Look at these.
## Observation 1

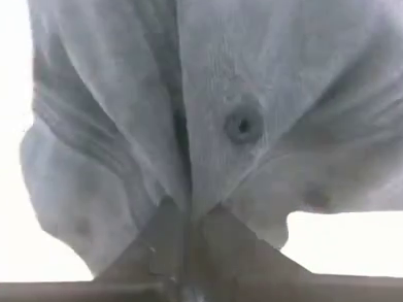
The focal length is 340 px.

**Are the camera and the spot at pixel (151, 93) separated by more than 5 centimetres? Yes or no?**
yes

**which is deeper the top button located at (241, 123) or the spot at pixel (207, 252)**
the top button located at (241, 123)

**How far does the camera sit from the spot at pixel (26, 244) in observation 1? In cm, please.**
20.8 centimetres

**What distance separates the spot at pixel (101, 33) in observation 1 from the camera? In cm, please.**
10.6 centimetres

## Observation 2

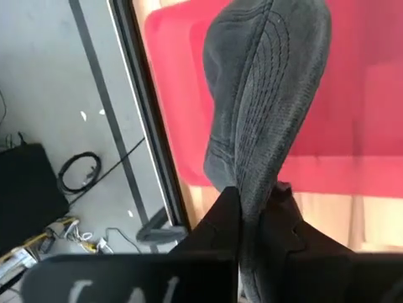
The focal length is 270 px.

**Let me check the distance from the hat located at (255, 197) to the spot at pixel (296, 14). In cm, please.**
6.4 centimetres

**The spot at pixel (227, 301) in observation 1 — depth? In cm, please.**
6.6 centimetres

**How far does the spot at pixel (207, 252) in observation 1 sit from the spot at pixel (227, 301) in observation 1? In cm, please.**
1.4 centimetres

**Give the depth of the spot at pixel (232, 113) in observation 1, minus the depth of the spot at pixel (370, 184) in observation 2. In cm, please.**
-17.8 centimetres

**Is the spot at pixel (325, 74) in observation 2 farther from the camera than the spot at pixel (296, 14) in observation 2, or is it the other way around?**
the spot at pixel (325, 74) in observation 2

